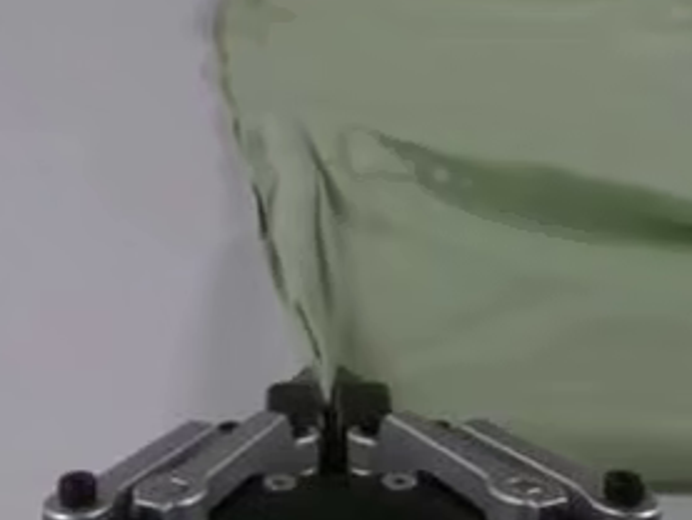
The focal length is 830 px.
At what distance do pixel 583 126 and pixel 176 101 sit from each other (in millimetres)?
177

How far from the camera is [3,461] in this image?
7.96 inches

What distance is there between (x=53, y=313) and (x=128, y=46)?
0.160m

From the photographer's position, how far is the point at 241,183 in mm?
296

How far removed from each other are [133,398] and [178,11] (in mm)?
223

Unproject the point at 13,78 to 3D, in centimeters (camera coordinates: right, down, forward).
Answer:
(-13.5, -7.4, 32.0)

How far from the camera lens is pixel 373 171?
1.077 ft

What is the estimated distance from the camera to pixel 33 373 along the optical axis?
0.723ft

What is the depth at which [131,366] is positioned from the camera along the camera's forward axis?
229mm

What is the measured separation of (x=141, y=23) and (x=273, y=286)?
6.45 inches

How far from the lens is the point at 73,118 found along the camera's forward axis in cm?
30.7

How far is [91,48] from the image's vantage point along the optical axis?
345mm

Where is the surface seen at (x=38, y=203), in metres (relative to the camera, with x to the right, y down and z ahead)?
(-0.104, -0.019, 0.268)

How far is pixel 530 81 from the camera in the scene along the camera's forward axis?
39.0 centimetres

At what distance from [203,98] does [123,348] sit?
0.445ft

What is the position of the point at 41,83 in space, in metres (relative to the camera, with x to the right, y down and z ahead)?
(-0.124, -0.071, 0.321)

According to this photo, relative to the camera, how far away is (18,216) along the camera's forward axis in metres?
0.262
